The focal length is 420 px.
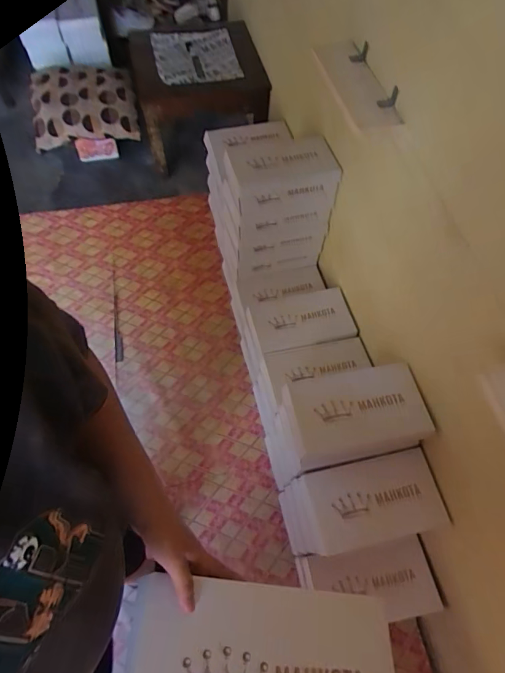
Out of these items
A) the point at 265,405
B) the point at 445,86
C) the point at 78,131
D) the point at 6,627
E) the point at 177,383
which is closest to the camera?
the point at 6,627

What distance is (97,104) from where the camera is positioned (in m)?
1.53

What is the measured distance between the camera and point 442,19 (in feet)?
2.45

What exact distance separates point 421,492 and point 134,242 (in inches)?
51.47

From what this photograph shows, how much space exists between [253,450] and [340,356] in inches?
15.96

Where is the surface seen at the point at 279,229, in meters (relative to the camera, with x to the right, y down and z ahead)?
(0.080, -0.314, 1.240)

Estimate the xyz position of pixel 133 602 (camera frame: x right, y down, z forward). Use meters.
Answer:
(-0.314, 0.697, 1.110)

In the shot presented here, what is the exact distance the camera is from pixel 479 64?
0.87 m

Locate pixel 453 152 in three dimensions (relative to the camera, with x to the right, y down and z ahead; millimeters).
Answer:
(543, -498, 1146)

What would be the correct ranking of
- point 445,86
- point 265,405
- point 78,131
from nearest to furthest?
point 445,86
point 265,405
point 78,131

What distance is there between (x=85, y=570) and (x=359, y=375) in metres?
0.80

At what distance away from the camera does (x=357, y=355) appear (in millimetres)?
1170

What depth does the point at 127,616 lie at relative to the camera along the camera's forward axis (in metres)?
1.10

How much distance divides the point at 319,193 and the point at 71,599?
1.08m

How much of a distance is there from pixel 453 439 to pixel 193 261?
1.08m

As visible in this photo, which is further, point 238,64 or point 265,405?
point 238,64

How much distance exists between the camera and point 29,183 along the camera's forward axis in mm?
1669

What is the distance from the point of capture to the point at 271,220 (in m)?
1.20

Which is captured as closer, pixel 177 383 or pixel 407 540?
pixel 407 540

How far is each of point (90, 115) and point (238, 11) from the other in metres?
0.67

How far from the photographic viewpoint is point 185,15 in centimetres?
186.7

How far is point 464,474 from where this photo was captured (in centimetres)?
102.5

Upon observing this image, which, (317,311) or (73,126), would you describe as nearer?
(317,311)
